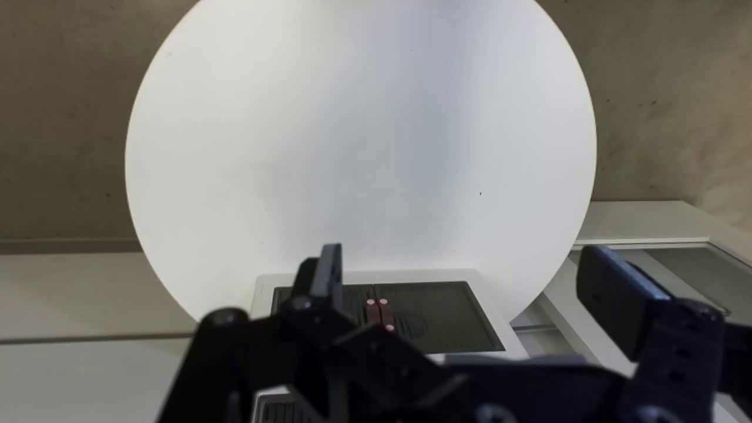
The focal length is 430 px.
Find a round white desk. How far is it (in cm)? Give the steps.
Position in the image: (365, 135)
Endpoints: (126, 135), (593, 184)
Apparent size = √((593 − 126)² + (184 − 135)²) = 470 px
Real size ≈ 91.1 cm
Distance from the camera = focal length × real size ÷ apparent size = 430 × 91.1 ÷ 470 = 83.3 cm
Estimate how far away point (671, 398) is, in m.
0.077
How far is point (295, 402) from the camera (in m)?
0.601
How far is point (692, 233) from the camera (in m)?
1.587
